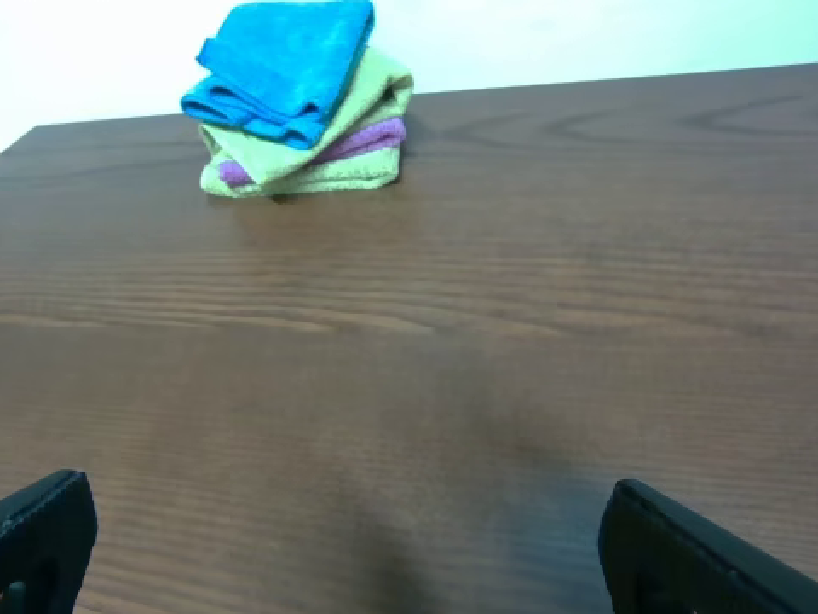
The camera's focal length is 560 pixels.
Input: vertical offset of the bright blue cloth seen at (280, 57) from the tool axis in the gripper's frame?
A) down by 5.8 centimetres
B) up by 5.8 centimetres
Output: B) up by 5.8 centimetres
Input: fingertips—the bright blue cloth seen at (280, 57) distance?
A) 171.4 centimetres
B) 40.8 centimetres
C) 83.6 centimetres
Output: B) 40.8 centimetres
